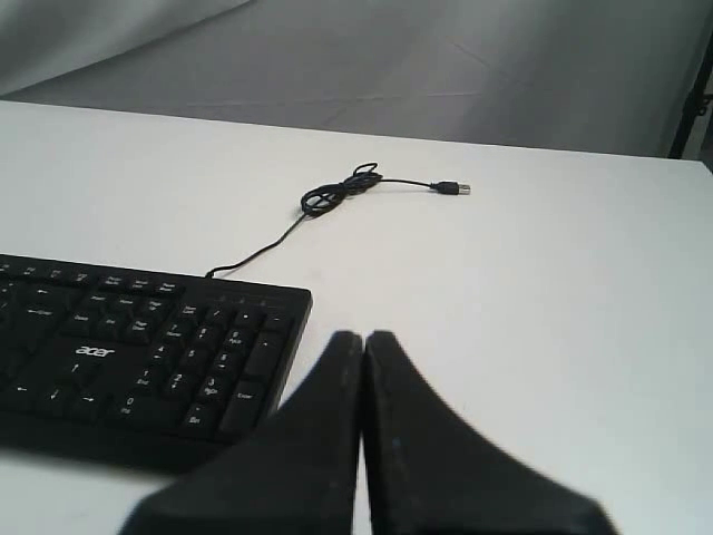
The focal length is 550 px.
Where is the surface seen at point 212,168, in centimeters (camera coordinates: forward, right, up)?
(56.9, -14.8, 7.9)

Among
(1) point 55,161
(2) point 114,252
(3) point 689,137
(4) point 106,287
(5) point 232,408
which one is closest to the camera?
(5) point 232,408

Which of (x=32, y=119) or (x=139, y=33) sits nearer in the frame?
(x=32, y=119)

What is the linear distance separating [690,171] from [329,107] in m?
0.592

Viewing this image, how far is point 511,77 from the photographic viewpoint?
915 mm

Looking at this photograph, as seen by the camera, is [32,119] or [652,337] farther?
[32,119]

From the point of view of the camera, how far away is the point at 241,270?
42.3 cm

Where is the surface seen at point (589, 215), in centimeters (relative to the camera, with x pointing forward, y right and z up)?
(51.5, 21.8, 2.7)

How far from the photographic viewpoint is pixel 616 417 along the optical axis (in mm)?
320

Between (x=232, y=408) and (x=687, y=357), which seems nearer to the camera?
(x=232, y=408)

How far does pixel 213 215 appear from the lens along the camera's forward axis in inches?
19.33

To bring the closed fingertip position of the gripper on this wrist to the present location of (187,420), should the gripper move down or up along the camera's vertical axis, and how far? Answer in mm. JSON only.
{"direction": "down", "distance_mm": 55}

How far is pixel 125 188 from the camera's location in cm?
52.6

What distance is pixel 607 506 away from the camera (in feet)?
0.895

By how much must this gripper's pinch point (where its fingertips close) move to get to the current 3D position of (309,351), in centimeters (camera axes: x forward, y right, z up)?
(23.4, -3.2, -3.5)

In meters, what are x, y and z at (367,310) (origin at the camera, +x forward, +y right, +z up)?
(0.390, 0.008, -0.047)

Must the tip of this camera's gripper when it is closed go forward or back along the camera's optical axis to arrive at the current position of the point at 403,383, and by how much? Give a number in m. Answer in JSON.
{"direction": "back", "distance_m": 0.030}

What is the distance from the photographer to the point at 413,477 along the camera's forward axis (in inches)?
2.43

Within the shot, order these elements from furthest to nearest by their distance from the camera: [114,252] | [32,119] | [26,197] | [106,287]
[32,119] > [26,197] > [114,252] > [106,287]

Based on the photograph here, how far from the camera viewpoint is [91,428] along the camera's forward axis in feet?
0.912

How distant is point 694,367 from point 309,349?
24.8 centimetres

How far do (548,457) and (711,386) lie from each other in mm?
128

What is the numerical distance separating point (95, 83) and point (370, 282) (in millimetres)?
864

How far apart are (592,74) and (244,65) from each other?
0.584 metres

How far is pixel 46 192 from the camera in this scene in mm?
514

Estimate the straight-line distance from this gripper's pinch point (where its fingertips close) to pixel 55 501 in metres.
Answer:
0.221

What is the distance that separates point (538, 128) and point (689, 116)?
8.99 inches
